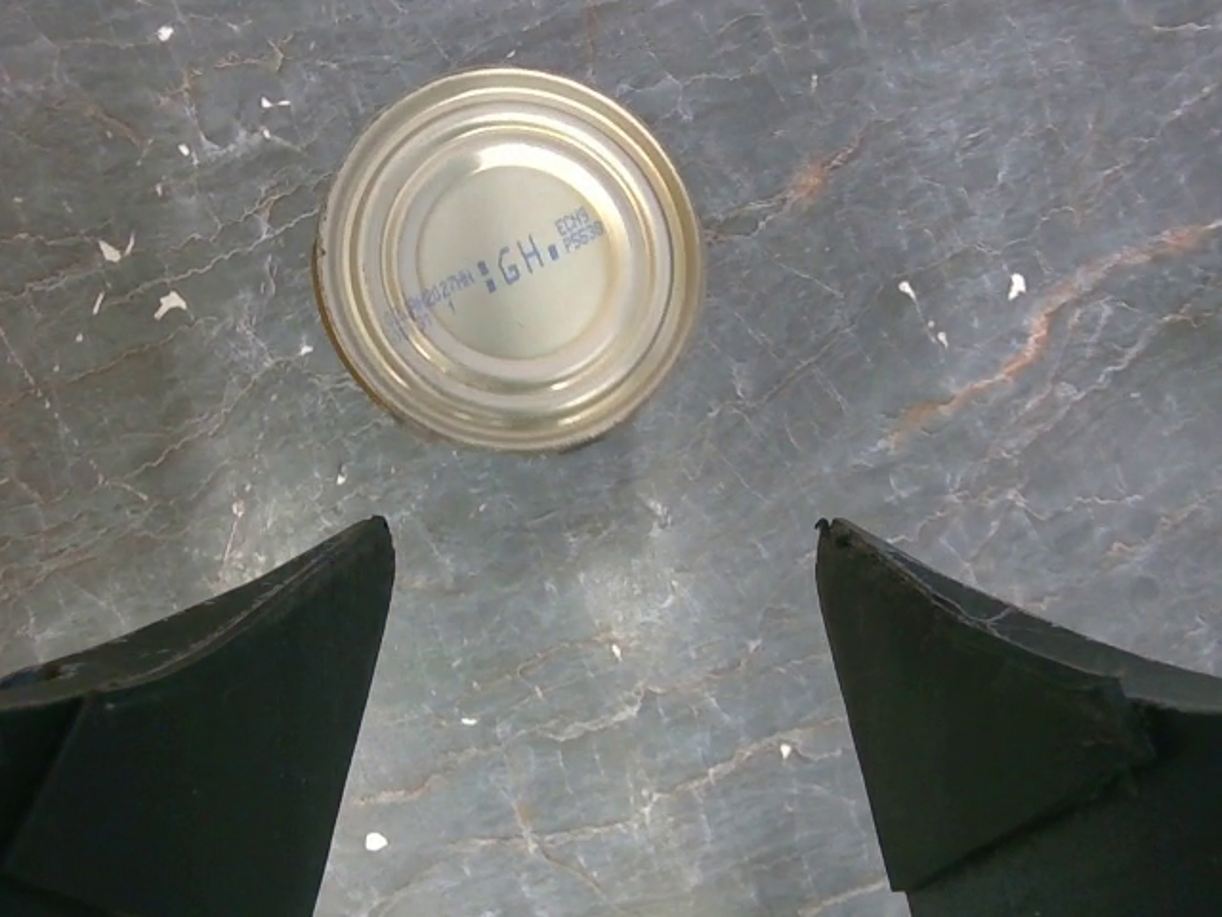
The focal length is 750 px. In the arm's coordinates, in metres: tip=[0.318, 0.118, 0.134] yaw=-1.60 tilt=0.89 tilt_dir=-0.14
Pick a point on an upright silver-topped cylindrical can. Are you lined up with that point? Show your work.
Upright silver-topped cylindrical can: pixel (505, 258)
Going straight down, the gripper lands at: (560, 505)
Error right in the image ≈ -0.020 m
Error up in the image ≈ 0.059 m
Image right, in the arm's axes = (cos(yaw), sin(yaw)) = (cos(-1.60), sin(-1.60)) = (-0.029, -1.000)
Image up, in the arm's axes = (-sin(yaw), cos(yaw)) = (1.000, -0.029)
Move = error right × image right + error up × image up = -0.020 × (-0.029, -1.000) + 0.059 × (1.000, -0.029) = (0.060, 0.018) m
Goal = tip + move = (0.318, 0.118) + (0.060, 0.018) = (0.378, 0.136) m
Length of the move = √(0.060² + 0.018²) = 0.063 m
Lined up (within 0.02 m)? 0.063 ≥ 0.02, so no
